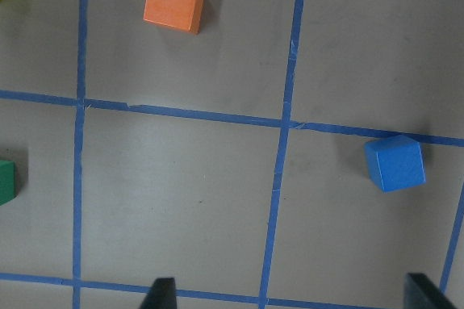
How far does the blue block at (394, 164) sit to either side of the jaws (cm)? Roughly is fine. For the blue block at (394, 164): 14 centimeters right.
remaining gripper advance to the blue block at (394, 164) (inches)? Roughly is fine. About 10 inches.
